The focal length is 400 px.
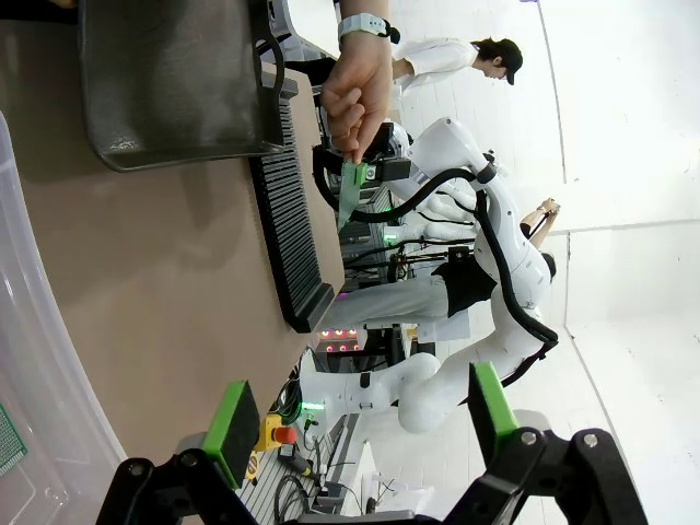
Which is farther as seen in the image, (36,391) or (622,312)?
(622,312)

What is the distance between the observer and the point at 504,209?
2.216ft

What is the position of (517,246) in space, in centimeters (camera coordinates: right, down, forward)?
(31.2, -4.0, 69.2)

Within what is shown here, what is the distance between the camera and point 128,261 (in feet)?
1.22

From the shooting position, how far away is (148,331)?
0.39 metres

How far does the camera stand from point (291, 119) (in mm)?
806

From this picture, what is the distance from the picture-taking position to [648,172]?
3576 millimetres

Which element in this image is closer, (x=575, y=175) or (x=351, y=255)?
(x=351, y=255)

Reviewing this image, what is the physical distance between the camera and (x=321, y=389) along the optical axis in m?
1.02

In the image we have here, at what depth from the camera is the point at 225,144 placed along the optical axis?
0.48 metres

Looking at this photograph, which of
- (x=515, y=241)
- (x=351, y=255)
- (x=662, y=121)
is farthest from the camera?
(x=662, y=121)

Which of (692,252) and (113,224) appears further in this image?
(692,252)

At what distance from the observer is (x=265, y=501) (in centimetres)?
81.6

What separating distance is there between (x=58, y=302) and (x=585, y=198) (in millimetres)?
4703

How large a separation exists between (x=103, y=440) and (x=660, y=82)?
17.150 feet

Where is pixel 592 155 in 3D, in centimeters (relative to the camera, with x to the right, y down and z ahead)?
(267.9, -124.2, 369.8)

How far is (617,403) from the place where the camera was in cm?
307.7

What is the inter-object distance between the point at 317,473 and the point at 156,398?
2.908 feet

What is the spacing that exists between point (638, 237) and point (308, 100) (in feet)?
15.08

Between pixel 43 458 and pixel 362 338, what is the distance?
277.9 cm

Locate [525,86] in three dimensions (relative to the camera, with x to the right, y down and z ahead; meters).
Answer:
(1.859, -1.918, 3.616)

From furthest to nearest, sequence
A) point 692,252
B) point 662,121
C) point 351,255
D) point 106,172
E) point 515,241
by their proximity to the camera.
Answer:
point 692,252
point 662,121
point 351,255
point 515,241
point 106,172

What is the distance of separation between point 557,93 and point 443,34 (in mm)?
1366
